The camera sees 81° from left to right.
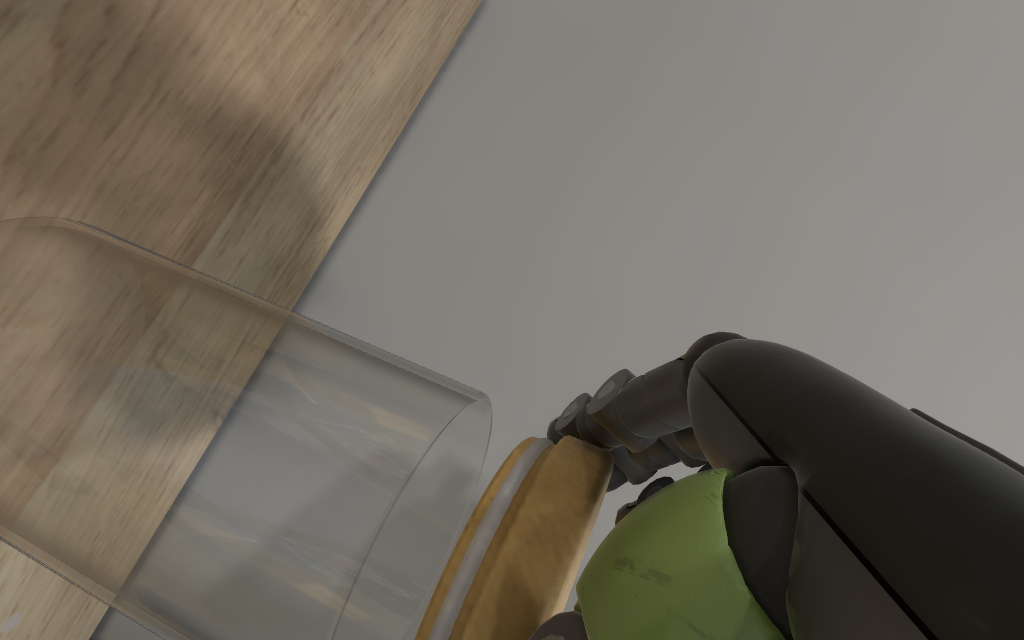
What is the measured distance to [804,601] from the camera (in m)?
0.069

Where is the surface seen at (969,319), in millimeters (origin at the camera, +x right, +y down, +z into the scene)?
(253, 0, 334)

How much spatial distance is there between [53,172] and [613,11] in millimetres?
373

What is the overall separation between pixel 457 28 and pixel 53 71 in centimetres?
28.9

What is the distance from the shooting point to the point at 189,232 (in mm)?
270

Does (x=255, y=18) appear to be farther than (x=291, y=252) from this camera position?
No

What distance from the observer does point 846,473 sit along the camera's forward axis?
0.244ft

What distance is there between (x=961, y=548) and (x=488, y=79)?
1.375 feet

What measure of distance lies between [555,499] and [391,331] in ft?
0.780

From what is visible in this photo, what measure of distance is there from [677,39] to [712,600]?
1.407 feet

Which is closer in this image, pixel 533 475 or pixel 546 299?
pixel 533 475

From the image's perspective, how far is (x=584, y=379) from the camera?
34.0 cm

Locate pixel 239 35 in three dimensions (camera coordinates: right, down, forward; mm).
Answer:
(-116, -121, 256)

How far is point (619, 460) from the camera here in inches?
7.62

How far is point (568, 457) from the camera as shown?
155mm

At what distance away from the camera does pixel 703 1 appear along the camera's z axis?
43.7 cm

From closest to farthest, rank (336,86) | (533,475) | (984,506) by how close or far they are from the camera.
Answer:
(984,506), (533,475), (336,86)

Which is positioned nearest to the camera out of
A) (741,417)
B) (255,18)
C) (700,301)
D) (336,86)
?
(741,417)

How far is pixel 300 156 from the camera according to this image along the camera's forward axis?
32.2 centimetres

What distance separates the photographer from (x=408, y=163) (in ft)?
1.329

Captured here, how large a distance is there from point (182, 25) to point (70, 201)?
0.257ft

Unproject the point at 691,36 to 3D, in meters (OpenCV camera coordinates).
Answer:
(0.127, -0.200, 0.426)

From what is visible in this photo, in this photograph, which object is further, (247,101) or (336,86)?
(336,86)
